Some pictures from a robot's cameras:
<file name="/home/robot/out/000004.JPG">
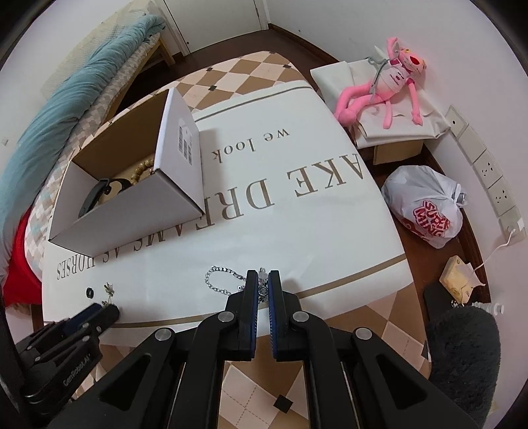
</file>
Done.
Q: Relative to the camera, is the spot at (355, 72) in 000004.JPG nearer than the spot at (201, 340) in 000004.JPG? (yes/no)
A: No.
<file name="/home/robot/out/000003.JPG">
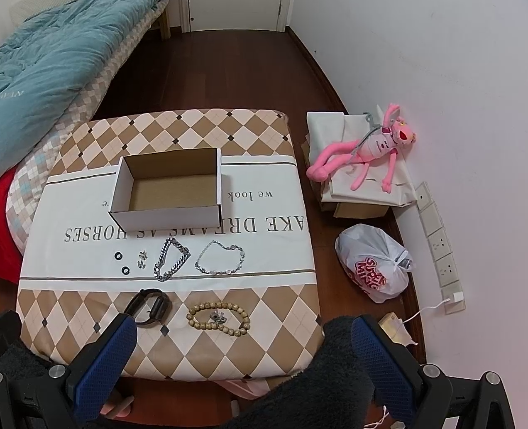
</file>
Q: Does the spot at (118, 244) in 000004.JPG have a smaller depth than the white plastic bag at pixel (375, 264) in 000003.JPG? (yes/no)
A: Yes.
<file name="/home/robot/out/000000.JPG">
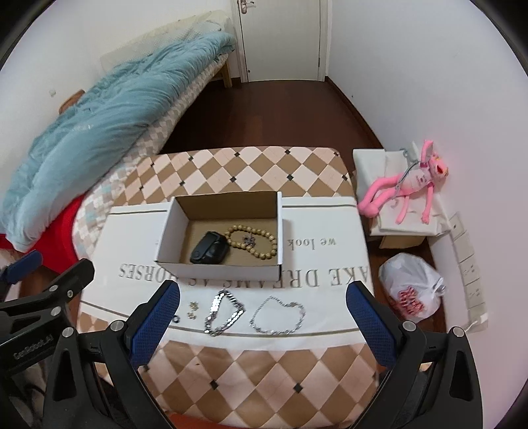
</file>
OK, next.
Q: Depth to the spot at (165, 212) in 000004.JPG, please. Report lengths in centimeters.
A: 15.3 centimeters.
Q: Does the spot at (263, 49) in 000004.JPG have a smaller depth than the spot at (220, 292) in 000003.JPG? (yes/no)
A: No.
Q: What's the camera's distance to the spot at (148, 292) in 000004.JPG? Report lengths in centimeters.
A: 15.9 centimeters.
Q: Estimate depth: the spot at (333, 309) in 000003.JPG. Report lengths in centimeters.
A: 84.2 centimeters.
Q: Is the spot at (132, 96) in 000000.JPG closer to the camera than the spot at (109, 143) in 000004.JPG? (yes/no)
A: No.
